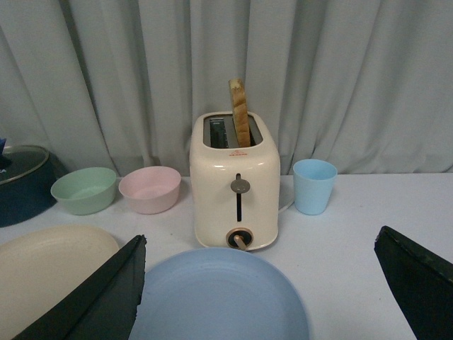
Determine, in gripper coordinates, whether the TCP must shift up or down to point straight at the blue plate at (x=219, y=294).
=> down
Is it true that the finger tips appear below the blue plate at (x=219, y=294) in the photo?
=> No
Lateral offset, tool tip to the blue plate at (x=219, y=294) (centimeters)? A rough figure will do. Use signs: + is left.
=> +2
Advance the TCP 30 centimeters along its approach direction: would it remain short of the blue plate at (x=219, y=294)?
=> No
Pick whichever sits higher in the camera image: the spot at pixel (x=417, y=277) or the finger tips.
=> The finger tips
